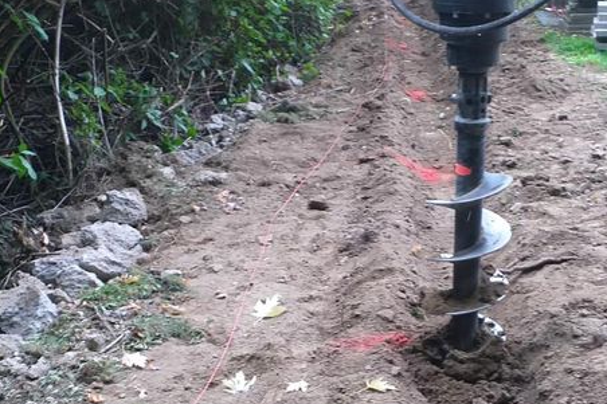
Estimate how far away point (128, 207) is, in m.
6.938
